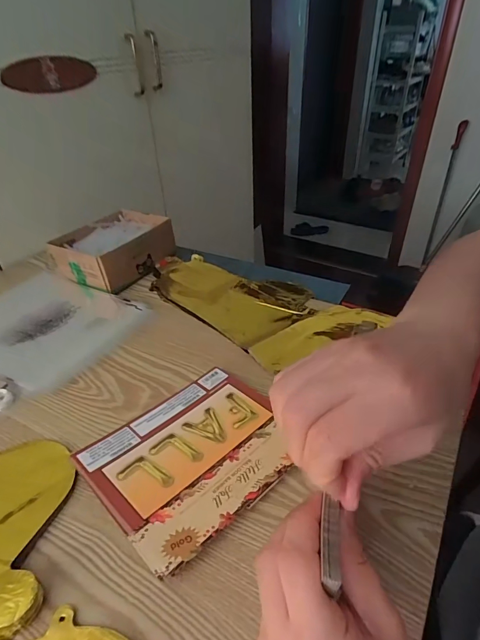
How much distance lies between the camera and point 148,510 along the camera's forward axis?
1.062 ft

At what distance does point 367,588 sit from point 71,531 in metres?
0.278

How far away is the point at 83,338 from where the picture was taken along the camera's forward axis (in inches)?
22.06

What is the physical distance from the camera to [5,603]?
0.265 meters

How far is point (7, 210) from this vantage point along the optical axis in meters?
0.747

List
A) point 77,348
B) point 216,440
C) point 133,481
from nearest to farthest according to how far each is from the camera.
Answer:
point 133,481, point 216,440, point 77,348

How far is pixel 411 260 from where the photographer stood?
2.555 metres

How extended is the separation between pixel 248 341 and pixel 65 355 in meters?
0.252

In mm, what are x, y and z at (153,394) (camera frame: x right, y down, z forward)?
(-107, 97, 472)

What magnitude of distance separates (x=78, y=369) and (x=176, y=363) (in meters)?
0.126

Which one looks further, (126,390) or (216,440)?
(126,390)

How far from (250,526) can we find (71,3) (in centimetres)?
110.0

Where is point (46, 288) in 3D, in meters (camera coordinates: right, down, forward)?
(-0.320, -0.045, 0.664)

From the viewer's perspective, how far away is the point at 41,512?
340 mm

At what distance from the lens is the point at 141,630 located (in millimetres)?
258

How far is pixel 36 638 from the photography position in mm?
258

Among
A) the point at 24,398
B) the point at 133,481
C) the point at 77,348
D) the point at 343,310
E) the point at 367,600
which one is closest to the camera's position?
the point at 367,600

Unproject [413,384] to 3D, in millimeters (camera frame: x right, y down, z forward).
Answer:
(73, 28, 155)

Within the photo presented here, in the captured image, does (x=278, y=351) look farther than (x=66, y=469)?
Yes

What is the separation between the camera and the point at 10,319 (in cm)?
59.5

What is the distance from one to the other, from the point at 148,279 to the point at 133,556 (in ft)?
1.627

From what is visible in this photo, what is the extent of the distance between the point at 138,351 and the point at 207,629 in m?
0.360

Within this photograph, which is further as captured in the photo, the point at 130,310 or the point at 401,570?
the point at 130,310
